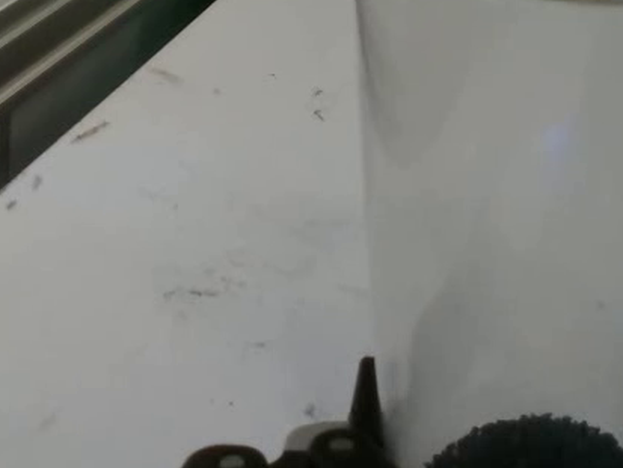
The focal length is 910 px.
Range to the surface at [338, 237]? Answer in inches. 12.9
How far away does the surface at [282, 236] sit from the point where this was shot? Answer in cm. 33.1
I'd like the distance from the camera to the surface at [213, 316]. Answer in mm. 300
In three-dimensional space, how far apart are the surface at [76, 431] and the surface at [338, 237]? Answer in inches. 4.5
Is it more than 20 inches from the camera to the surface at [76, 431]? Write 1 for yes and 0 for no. 0
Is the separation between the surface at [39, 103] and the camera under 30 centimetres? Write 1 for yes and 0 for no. 0
